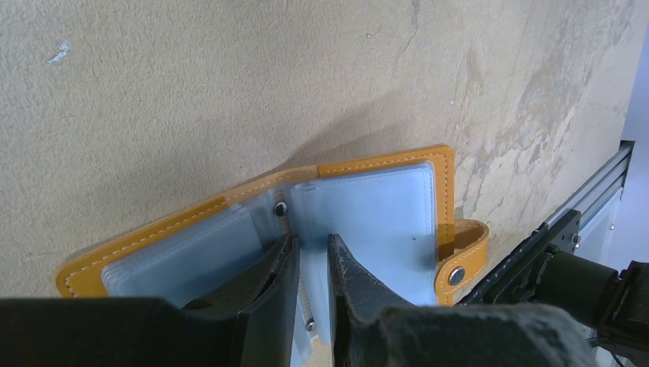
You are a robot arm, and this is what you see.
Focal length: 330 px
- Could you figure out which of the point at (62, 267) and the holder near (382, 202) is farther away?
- That's the holder near (382, 202).
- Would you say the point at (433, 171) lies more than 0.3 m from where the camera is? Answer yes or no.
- No
